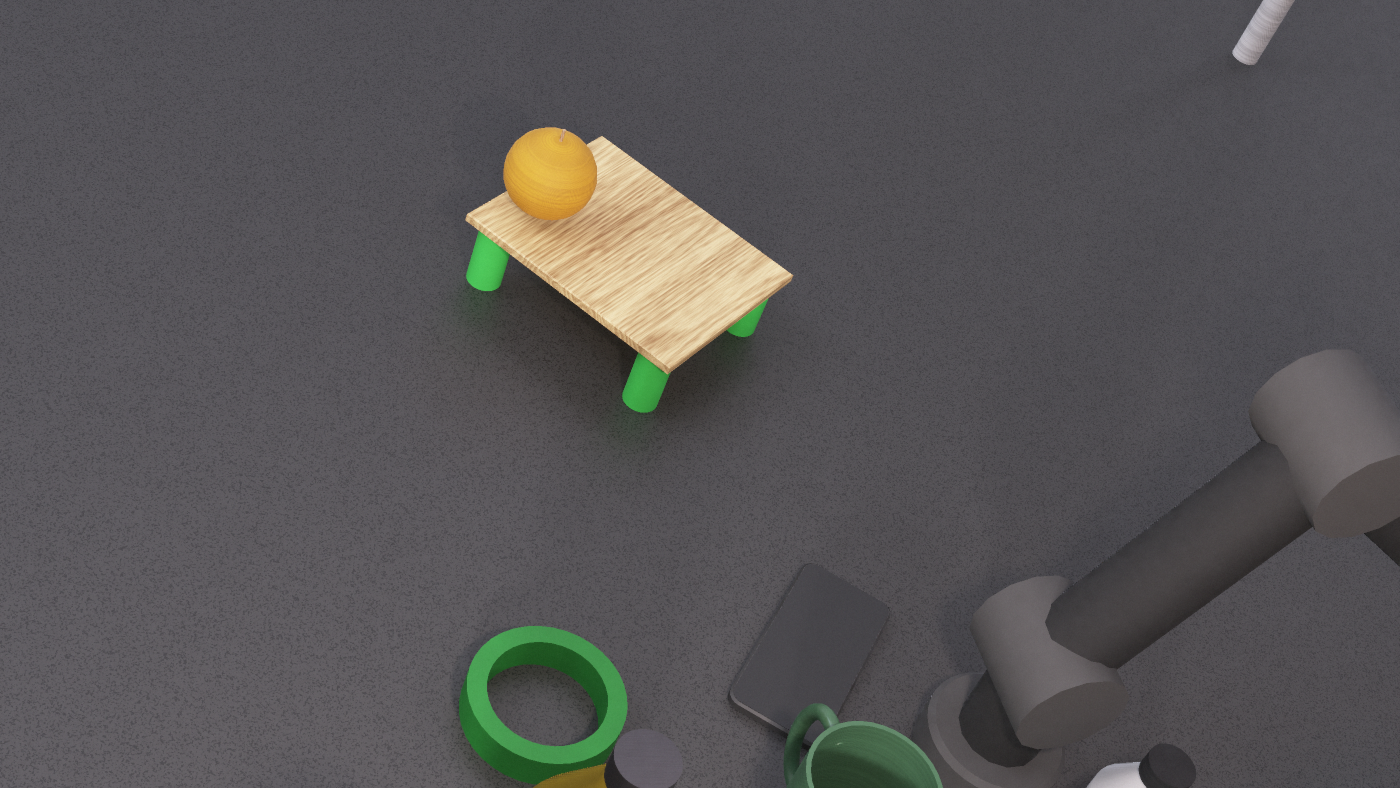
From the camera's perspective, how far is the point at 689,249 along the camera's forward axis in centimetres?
142.6

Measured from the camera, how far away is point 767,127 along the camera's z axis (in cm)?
167.1

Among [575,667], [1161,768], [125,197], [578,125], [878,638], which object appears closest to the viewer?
[1161,768]

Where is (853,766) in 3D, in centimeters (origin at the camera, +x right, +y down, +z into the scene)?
(9.1, 22.2, 112.3)

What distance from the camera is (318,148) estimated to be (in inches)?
58.01

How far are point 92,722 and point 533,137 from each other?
525mm

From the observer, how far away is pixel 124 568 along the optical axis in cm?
115.3

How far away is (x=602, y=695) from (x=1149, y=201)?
851 millimetres

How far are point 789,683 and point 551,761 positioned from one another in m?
0.188

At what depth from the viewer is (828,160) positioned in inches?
65.50

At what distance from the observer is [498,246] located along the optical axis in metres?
1.387

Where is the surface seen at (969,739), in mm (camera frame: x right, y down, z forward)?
(172, 221, 1207)

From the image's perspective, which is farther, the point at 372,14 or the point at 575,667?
the point at 372,14

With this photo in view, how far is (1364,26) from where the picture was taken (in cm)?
215.3

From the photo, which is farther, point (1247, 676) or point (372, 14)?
point (372, 14)

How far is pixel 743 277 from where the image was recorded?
142.2 centimetres

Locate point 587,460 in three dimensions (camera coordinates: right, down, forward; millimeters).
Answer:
(-79, 47, 1329)

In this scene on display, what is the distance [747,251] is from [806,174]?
8.60 inches

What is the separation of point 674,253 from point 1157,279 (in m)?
0.506

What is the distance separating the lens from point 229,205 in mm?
1400

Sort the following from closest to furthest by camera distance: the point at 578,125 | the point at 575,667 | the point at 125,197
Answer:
the point at 575,667, the point at 125,197, the point at 578,125

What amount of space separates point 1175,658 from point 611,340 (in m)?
0.475

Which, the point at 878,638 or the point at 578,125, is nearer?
the point at 878,638
